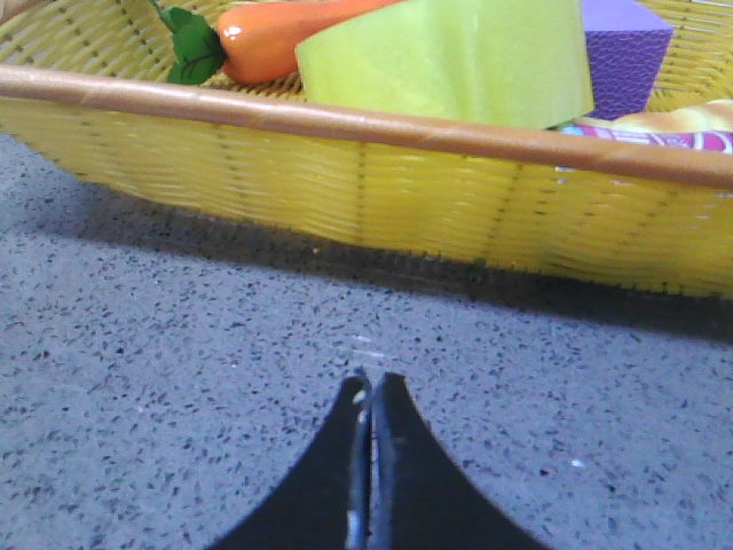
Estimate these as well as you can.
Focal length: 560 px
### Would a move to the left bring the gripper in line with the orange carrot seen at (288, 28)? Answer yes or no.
yes

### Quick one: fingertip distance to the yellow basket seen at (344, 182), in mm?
89 millimeters

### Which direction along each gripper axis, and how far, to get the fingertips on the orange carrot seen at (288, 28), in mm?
44 millimeters to the left, 83 millimeters up, 244 millimeters forward

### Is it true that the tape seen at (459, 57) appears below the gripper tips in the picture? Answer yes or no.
no

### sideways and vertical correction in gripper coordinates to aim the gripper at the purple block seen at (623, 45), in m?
0.128 meters to the right, 0.073 meters up

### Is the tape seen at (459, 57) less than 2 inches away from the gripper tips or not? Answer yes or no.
no

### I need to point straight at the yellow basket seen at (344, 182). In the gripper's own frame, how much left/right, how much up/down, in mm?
8 millimeters to the left, 31 millimeters up

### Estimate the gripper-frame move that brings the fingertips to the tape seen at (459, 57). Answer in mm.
29 millimeters to the right, 69 millimeters up, 91 millimeters forward

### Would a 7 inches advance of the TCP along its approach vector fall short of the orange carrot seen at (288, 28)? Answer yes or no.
yes

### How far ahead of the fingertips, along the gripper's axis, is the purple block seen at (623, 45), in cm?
20.2 centimeters

